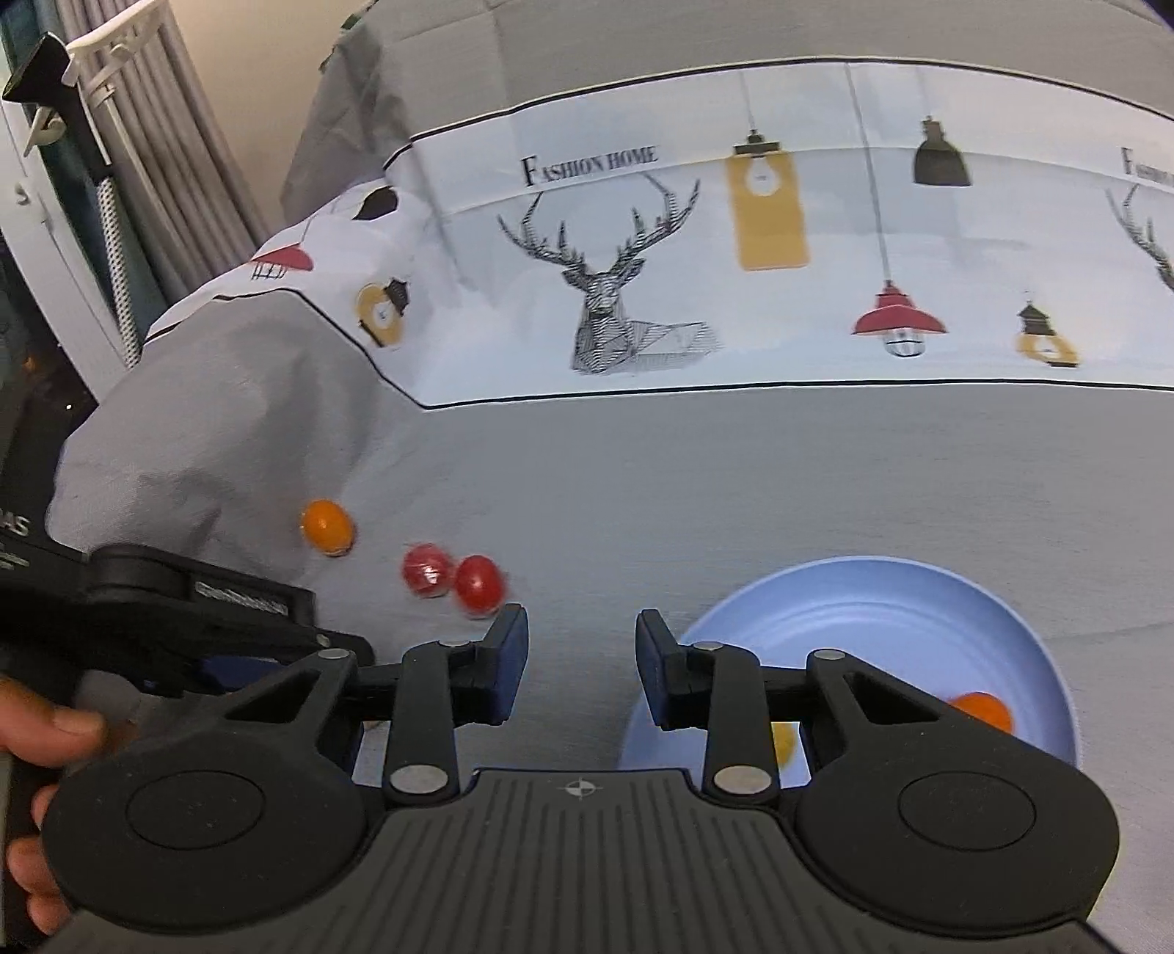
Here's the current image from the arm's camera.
Prompt: Set the gripper width for the small red fruit at pixel (478,577): how wide is it?
Response: about 2.8 centimeters

Prompt: Estimate the distance from the camera to the orange fruit at pixel (328,525).
Response: about 36.1 centimeters

